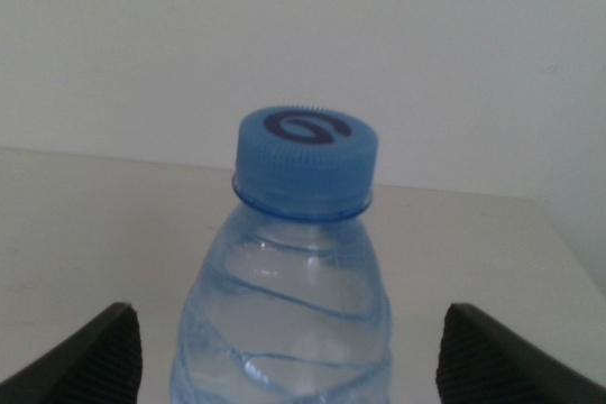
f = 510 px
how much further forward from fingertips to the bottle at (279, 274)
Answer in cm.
19.2 centimeters
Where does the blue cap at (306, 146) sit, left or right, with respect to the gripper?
right
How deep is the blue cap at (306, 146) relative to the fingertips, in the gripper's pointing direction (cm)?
31.7 centimeters
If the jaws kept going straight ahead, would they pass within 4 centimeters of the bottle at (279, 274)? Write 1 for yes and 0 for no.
0
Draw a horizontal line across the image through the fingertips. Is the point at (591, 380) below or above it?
below
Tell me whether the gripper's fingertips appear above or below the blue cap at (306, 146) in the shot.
below
